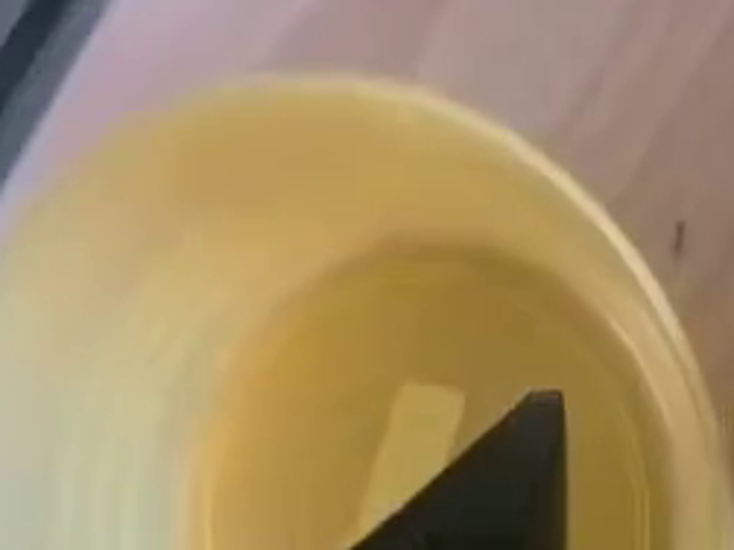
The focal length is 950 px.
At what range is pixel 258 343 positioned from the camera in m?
0.158

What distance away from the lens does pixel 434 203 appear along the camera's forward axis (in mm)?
144

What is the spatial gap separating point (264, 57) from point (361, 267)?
0.055 meters

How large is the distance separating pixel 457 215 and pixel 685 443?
48 millimetres

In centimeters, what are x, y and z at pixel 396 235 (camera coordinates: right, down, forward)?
(0.5, -0.6, 14.8)

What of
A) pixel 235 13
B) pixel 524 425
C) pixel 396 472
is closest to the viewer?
pixel 524 425

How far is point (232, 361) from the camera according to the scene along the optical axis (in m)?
0.159

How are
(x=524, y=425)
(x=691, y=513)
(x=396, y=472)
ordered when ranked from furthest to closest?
(x=396, y=472), (x=691, y=513), (x=524, y=425)

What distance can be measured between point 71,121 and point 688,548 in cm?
14.6

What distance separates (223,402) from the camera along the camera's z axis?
160mm

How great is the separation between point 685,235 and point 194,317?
0.078 m

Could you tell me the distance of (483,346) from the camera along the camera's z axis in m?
0.146

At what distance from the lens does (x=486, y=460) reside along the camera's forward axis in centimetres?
8.5

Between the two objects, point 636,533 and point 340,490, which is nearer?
point 636,533

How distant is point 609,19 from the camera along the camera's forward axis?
153mm

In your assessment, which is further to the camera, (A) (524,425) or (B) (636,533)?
(B) (636,533)

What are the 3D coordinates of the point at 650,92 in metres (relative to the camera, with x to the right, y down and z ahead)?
(0.046, -0.030, 0.148)

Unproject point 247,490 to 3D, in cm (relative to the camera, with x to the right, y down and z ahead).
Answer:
(-1.8, 3.5, 16.0)

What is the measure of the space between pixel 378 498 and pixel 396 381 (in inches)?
0.75

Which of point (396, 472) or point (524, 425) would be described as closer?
point (524, 425)

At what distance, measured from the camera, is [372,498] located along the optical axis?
6.06 inches

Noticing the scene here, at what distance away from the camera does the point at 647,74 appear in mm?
149

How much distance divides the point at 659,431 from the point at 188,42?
0.119 meters
